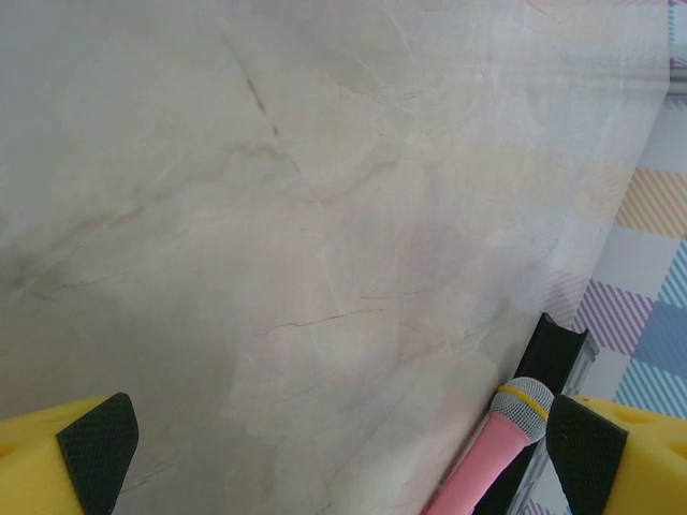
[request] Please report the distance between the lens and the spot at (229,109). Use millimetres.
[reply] 105 mm
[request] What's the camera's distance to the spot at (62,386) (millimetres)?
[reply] 97 mm
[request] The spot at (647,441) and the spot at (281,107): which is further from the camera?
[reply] the spot at (281,107)
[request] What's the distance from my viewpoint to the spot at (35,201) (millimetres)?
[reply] 81 mm
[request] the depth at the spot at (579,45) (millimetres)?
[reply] 263 mm
